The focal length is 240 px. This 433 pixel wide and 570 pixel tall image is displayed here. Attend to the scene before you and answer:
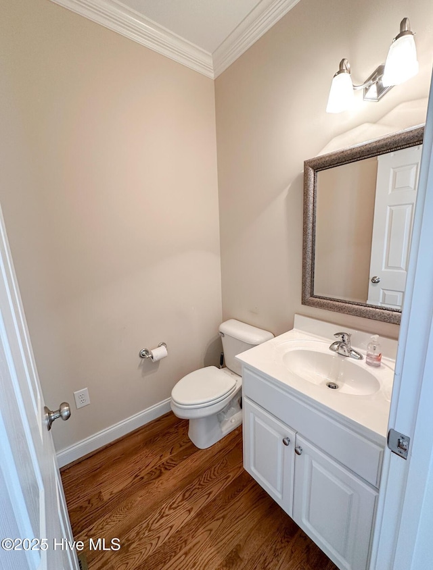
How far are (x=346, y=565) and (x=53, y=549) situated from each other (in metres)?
1.07

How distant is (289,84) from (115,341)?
6.17 feet

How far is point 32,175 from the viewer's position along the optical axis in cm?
121

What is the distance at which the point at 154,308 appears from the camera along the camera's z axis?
1.75 meters

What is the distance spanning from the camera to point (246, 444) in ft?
4.23

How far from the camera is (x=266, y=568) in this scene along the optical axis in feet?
3.34

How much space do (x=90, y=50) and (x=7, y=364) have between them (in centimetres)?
173

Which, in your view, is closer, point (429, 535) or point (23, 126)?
point (429, 535)

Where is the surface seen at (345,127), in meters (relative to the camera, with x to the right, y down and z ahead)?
(0.63, -0.76, 1.16)

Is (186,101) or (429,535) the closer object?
(429,535)

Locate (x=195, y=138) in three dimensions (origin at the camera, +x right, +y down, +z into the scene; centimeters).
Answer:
(-16, -109, 177)

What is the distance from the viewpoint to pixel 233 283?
1975 millimetres

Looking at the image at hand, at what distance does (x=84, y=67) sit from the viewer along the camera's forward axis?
130cm

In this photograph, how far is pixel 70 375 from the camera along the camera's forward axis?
145 cm

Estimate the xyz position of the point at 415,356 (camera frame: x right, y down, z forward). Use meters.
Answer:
(0.40, 0.14, 0.48)

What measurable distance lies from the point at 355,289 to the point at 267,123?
3.74 feet

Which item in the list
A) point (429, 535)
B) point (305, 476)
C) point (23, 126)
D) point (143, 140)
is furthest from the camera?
point (143, 140)

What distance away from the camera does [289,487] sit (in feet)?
3.51

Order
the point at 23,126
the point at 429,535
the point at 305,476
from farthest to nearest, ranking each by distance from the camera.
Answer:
1. the point at 23,126
2. the point at 305,476
3. the point at 429,535

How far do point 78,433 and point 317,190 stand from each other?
2.09 meters

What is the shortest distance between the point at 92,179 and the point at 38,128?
31 centimetres

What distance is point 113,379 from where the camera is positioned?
163 cm

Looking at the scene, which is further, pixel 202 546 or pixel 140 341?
pixel 140 341
